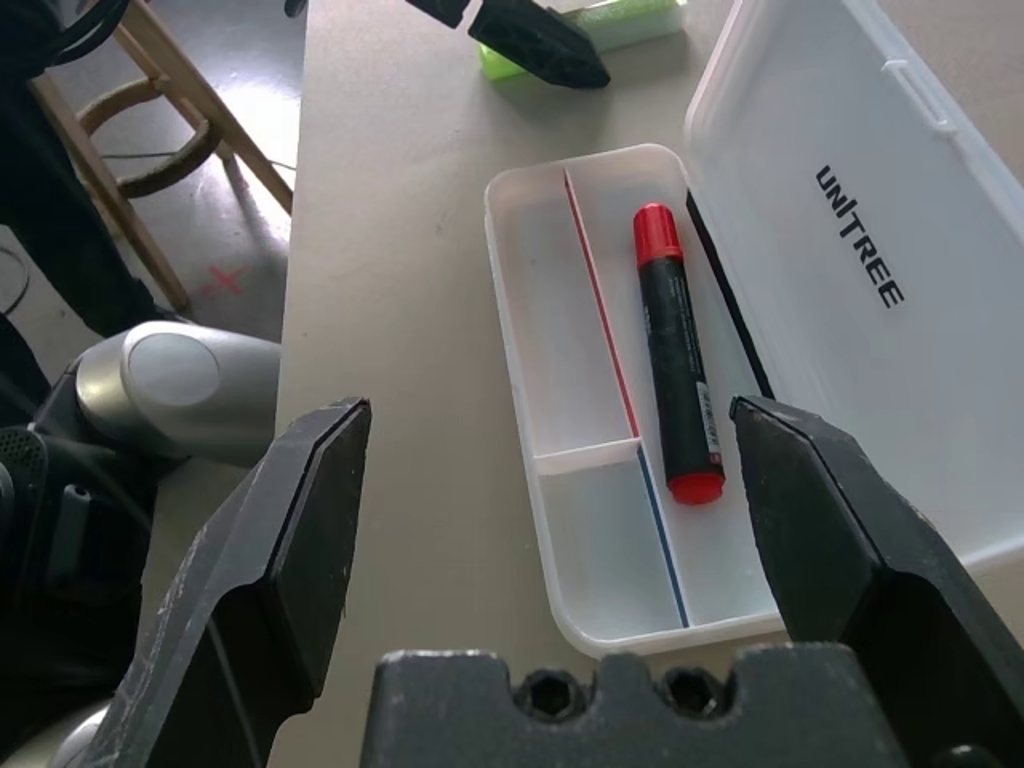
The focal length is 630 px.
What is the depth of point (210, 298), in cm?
117.2
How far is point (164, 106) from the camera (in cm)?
147.0
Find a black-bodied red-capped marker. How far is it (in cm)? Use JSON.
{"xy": [692, 452], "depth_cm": 20.5}
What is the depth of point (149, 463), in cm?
40.6
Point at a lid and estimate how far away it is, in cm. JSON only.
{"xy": [861, 212], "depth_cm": 17.3}
